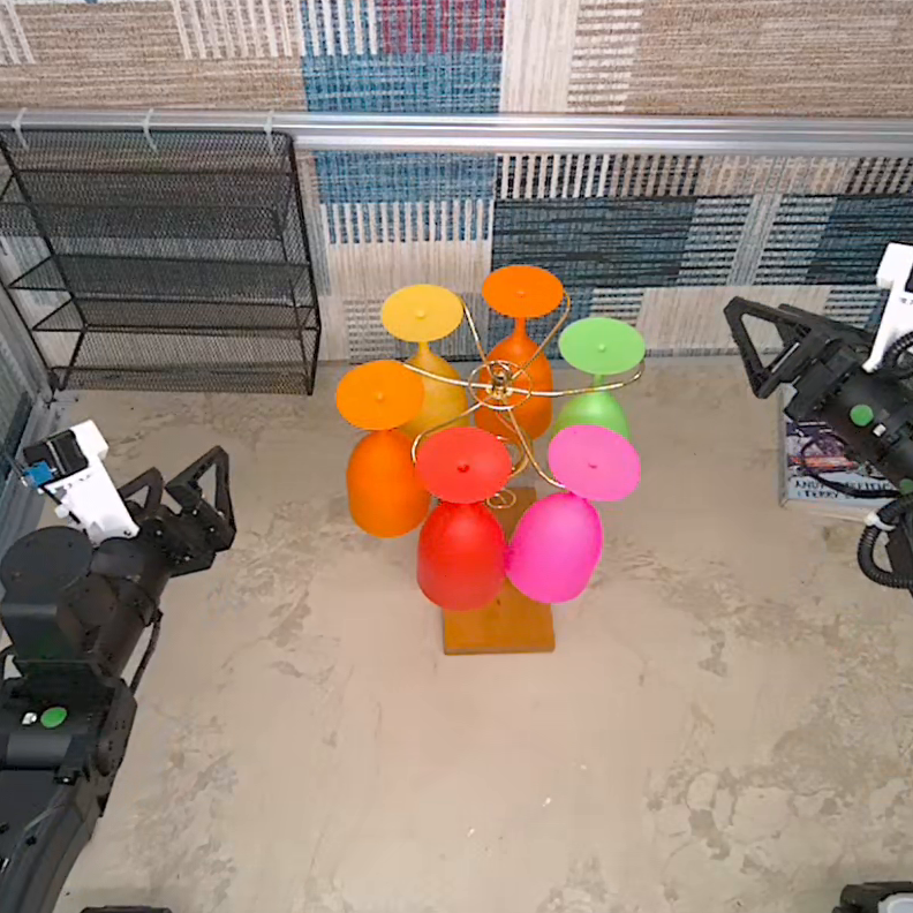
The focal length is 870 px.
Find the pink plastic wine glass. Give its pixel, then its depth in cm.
(553, 559), 78.4 cm
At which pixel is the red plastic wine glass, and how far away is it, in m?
(461, 553), 0.758 m
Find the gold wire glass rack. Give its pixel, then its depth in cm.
(502, 626), 96.1 cm
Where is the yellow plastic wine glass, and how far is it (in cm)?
(423, 314), 80.6 cm
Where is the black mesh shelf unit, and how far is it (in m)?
(131, 261), 1.126 m
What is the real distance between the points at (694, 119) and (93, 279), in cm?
77.1
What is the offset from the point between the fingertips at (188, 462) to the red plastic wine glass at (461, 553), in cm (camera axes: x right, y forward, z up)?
23.3, 1.5, -7.9
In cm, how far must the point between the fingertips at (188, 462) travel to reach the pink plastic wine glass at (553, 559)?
33.1
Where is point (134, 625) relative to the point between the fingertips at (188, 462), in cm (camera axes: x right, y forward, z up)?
-0.7, -11.6, -11.5
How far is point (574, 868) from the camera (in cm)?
82.1
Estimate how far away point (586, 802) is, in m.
0.854
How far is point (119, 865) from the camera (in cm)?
82.8
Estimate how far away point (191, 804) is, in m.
0.863
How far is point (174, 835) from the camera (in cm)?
84.2
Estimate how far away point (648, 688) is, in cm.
93.7
